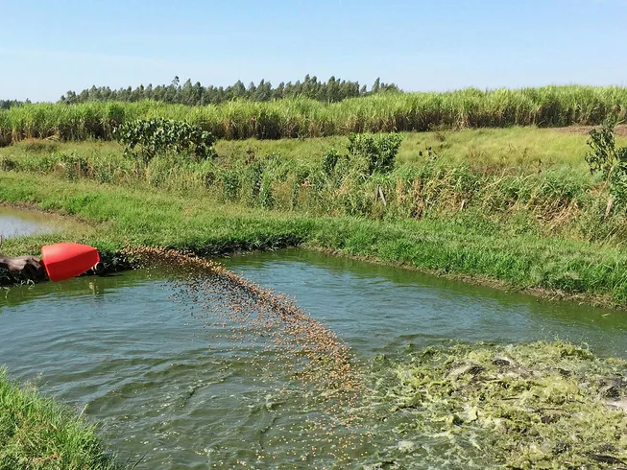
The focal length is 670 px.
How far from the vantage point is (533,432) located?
5389 millimetres

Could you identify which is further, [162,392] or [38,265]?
[162,392]

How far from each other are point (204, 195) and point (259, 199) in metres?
1.78

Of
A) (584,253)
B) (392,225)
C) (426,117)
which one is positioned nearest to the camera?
(584,253)

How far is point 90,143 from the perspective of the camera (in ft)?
95.2

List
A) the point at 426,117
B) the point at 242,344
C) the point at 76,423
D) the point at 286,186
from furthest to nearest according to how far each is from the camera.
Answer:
1. the point at 426,117
2. the point at 286,186
3. the point at 242,344
4. the point at 76,423

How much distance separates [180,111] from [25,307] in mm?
23270

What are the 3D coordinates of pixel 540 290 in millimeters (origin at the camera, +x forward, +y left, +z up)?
(10125, -3365, -821)

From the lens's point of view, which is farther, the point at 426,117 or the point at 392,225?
the point at 426,117

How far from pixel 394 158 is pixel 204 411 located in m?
13.6

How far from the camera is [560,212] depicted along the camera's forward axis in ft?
42.6

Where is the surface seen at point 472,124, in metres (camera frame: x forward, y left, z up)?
(28.58, -6.70, 4.67)

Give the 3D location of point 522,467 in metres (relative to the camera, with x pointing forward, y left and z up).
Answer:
(4.94, -1.52, -1.69)

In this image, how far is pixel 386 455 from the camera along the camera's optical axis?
5120mm

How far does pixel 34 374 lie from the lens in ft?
21.1

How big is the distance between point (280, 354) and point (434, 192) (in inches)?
321

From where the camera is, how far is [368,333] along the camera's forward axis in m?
8.04

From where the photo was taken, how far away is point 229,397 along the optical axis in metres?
6.02

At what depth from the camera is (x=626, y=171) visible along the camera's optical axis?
13269mm

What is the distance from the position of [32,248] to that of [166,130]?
11.0 metres

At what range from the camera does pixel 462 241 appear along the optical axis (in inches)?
479

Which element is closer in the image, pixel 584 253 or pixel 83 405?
pixel 83 405

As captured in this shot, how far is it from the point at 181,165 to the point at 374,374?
13.4 meters
